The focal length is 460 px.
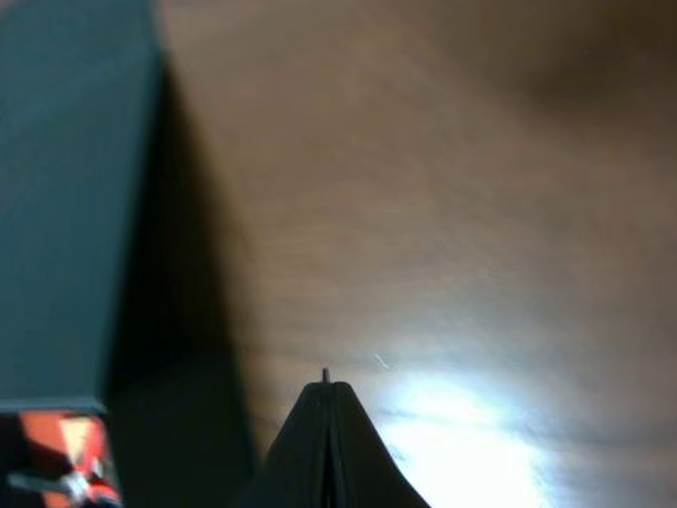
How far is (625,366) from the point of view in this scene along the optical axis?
6.56 inches

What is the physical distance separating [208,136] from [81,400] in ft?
0.45

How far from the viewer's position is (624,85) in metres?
0.16

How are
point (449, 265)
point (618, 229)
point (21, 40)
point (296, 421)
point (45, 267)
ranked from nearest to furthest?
point (296, 421), point (618, 229), point (449, 265), point (45, 267), point (21, 40)

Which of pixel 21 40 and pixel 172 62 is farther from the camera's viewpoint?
pixel 21 40

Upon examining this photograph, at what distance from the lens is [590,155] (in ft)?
0.53

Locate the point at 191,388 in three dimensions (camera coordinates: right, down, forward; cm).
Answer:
(-7.2, 6.6, 22.2)

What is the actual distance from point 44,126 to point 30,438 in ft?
0.71

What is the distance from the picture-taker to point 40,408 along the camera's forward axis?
7.54 inches

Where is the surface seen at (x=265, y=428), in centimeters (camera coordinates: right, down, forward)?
(-3.9, 9.3, 24.3)

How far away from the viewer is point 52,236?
0.789ft

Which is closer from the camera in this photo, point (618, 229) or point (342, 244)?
point (618, 229)

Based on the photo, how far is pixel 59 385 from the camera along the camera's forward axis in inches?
7.40

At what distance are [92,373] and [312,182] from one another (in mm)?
123

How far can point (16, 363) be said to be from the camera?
211 millimetres

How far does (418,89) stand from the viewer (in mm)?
185

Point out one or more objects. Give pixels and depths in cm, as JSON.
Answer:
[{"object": "container", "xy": [34, 242], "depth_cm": 24.9}]

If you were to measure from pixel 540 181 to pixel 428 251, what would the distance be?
0.05 meters
